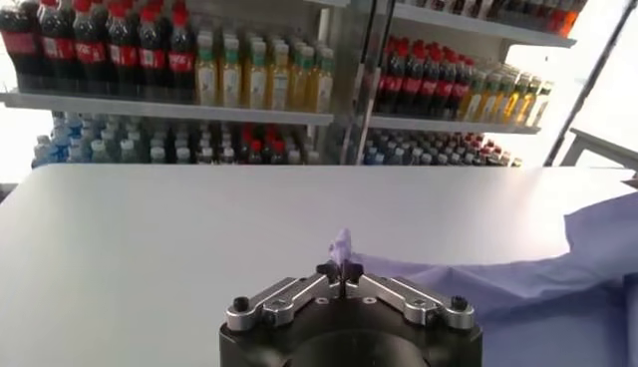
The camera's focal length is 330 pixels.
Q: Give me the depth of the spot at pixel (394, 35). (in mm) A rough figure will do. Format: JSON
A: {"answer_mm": 1387}
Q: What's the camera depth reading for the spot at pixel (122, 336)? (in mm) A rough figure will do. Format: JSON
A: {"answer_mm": 260}
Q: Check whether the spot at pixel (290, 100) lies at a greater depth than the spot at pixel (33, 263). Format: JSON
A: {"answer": true}
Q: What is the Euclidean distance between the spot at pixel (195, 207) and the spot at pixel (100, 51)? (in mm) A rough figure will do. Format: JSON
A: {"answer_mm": 691}
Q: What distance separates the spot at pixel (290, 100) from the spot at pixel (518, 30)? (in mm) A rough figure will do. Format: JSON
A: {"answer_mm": 857}
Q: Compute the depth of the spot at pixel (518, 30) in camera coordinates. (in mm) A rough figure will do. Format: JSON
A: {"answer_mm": 1160}
